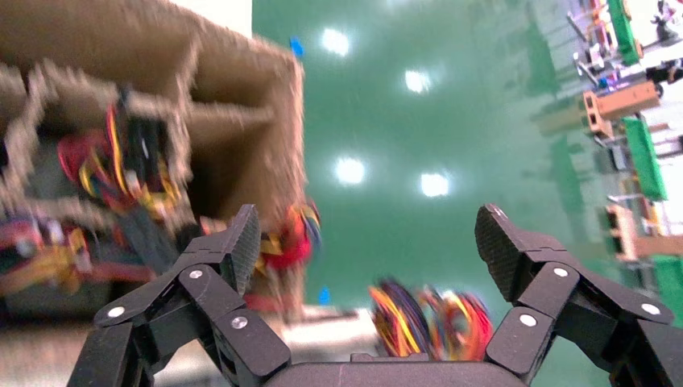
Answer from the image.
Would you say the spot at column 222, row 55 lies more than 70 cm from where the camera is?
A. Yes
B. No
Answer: B. No
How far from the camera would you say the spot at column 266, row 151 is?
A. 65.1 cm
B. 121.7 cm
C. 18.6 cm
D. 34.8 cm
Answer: D. 34.8 cm
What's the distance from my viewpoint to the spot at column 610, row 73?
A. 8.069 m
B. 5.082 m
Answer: B. 5.082 m
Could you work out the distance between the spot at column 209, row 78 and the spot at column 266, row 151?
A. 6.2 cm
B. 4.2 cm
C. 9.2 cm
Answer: C. 9.2 cm
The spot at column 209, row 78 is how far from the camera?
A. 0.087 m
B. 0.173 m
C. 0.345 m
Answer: C. 0.345 m
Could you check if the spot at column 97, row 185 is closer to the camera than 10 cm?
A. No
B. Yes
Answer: A. No
